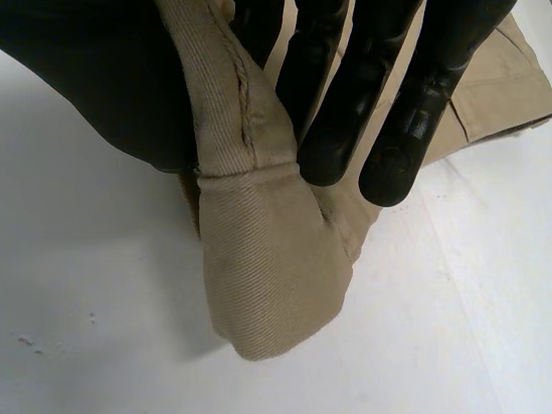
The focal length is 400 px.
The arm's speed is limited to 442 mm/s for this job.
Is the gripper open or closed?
Partly closed around fabric

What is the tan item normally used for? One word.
Clothing

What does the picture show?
A black robotic hand is at a piece of tan twill fabric with stitched seams, lying on a white surface.

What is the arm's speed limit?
442 mm/s

Report the depth value at the surface at (135, 128). Answer in cm. Answer in JSON.
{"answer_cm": 8.8}

Tell me the distance between the camera and the tan cloth at (267, 278). Answer in cm. Answer in JSON.
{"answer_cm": 10.2}

From this vantage point, how far off is the surface at (258, 200) in cm? Answer in JSON.
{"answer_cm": 9.8}

